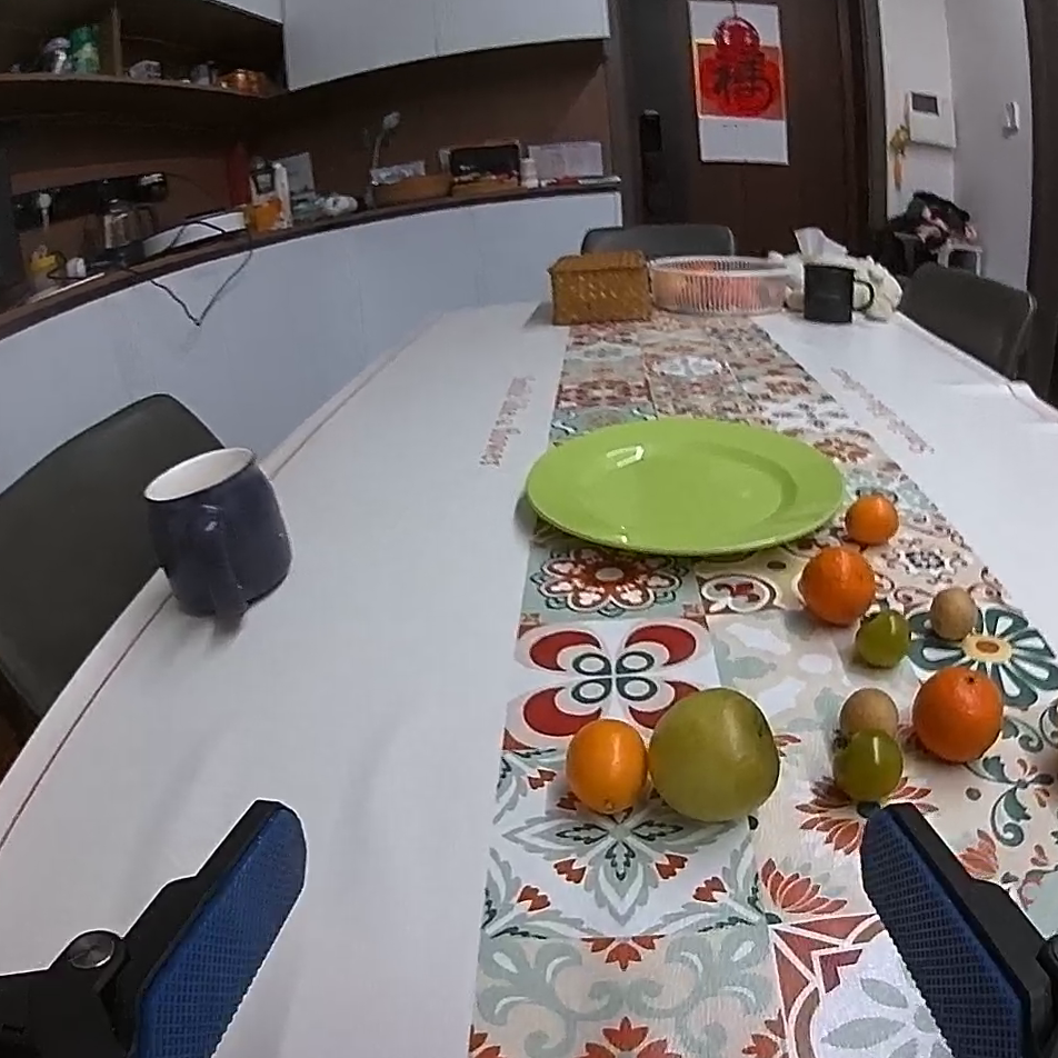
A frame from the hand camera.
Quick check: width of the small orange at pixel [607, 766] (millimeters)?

30 millimeters

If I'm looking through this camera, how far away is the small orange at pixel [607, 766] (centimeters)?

24.5 centimeters

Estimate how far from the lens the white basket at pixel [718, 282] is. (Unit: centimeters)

99.4 centimeters

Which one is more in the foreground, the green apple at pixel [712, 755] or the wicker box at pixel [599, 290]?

the green apple

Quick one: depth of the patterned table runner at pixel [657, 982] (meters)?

0.198 meters

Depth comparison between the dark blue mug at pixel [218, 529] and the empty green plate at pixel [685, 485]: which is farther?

the empty green plate

